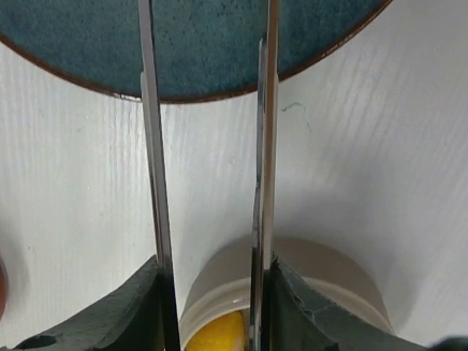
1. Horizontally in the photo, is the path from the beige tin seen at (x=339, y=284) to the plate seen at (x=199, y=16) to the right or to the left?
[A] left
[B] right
A
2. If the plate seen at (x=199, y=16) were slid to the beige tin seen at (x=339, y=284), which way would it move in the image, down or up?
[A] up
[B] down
B
